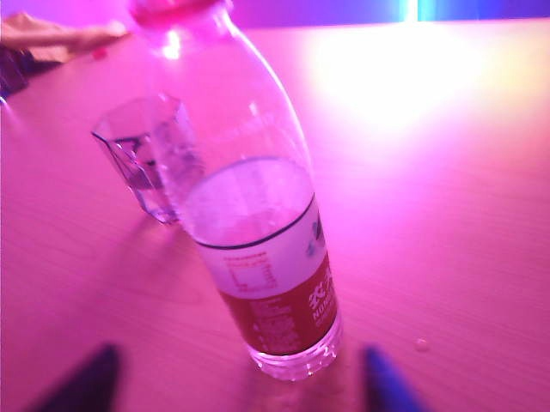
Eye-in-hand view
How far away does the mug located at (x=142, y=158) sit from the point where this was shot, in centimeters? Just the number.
32.6
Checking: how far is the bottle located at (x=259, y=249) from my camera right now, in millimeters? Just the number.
162
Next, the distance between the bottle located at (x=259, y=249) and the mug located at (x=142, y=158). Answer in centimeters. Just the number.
20.4
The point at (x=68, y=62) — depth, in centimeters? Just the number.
92.0
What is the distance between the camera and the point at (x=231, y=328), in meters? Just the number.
0.285
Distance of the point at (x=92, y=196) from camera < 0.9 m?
Yes.
